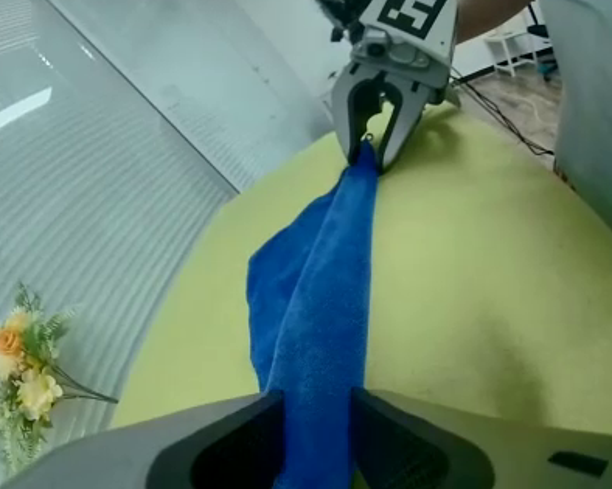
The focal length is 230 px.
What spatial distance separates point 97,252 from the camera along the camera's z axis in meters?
0.38

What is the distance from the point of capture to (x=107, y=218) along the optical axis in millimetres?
425

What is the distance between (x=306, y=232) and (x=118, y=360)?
0.42m

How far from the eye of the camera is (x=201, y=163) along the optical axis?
720mm

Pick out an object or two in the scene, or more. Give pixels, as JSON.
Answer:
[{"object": "blue towel", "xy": [317, 343]}]

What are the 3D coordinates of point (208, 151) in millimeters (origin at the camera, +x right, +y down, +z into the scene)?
(-329, -324, 759)

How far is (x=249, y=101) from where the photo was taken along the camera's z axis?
116.0cm

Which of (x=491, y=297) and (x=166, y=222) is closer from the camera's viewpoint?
(x=491, y=297)

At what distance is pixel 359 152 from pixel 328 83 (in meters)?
2.26

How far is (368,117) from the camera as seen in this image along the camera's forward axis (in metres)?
0.27

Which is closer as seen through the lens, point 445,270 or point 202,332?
point 445,270

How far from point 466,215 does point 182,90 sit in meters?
0.99

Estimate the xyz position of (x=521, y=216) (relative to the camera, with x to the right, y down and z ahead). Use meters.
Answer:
(0.135, -0.022, 0.118)

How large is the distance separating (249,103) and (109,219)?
1.01 m

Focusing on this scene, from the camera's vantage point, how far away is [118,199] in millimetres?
459

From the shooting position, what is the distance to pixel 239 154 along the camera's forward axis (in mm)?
910

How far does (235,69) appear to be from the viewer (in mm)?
1171

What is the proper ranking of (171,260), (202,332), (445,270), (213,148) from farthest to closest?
1. (213,148)
2. (171,260)
3. (202,332)
4. (445,270)
